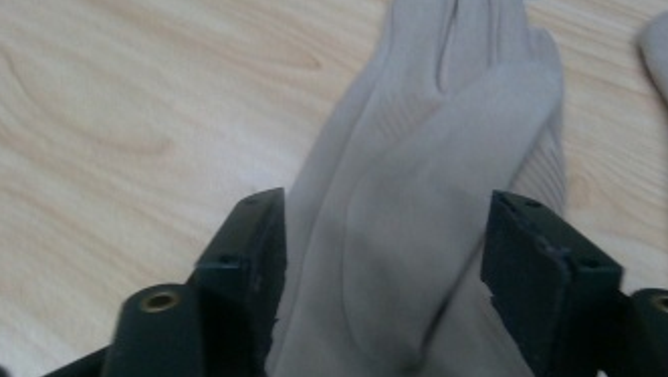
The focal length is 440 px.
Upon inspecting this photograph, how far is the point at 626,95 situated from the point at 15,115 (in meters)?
0.234

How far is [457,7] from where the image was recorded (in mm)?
168

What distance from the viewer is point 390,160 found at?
0.122m

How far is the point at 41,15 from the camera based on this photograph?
0.200 metres

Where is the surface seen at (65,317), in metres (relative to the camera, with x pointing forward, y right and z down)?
(0.130, -0.080, 0.039)

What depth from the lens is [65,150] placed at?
162mm

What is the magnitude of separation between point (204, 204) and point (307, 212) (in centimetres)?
4.0

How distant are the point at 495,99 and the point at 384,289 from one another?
0.252 feet

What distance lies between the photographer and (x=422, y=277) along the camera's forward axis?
0.328 ft

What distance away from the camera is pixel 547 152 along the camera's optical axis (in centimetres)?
12.7

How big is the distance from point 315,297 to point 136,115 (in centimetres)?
11.0

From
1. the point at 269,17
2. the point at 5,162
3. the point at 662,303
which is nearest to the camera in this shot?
the point at 662,303

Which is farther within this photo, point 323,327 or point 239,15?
point 239,15

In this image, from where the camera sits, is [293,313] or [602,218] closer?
[293,313]

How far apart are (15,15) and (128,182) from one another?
113mm

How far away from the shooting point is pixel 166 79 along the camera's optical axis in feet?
0.583

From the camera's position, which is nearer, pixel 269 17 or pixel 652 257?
pixel 652 257

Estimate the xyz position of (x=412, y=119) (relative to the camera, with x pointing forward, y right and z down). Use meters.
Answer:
(0.143, 0.026, -0.022)

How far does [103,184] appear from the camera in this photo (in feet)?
0.503

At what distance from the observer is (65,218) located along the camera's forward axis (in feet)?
0.483

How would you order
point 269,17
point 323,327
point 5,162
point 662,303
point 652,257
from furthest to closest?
point 269,17, point 5,162, point 652,257, point 323,327, point 662,303

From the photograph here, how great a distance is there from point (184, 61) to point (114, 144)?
45mm

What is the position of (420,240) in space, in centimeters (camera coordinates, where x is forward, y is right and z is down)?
(10.5, 2.1, 1.3)
